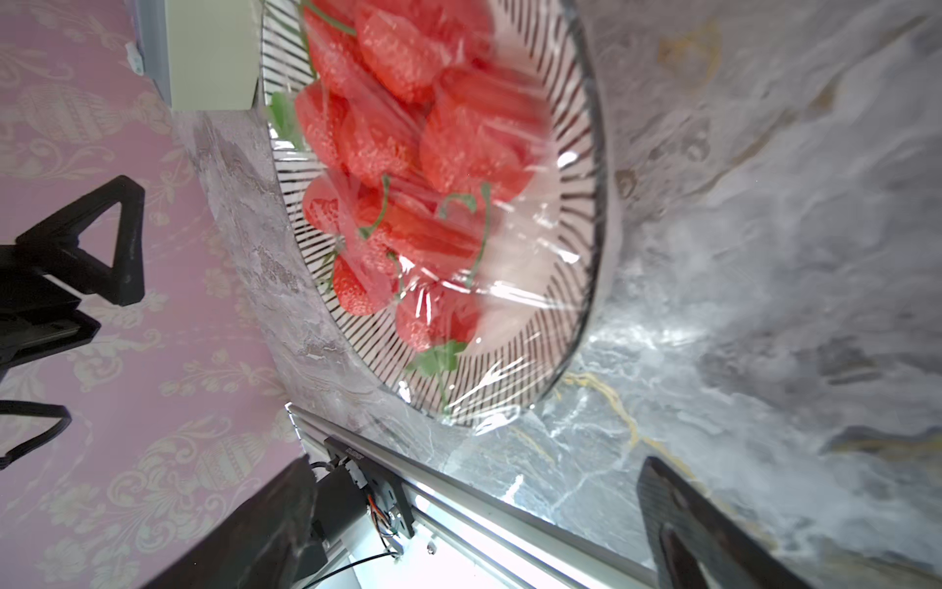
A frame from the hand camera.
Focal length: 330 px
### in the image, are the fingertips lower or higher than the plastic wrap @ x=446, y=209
lower

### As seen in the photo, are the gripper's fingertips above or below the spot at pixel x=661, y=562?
above

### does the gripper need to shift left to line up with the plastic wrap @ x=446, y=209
yes

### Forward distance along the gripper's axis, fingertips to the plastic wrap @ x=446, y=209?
58mm

